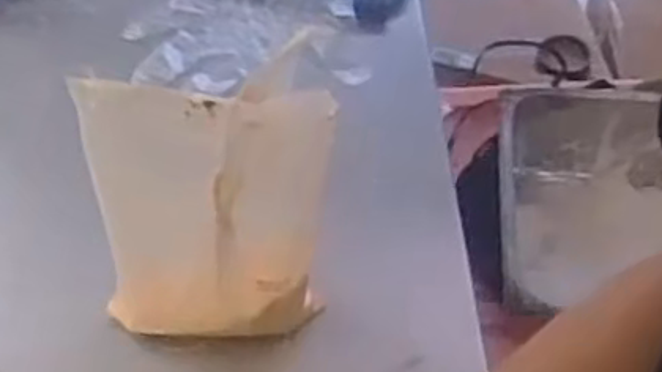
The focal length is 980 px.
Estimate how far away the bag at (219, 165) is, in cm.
66.2
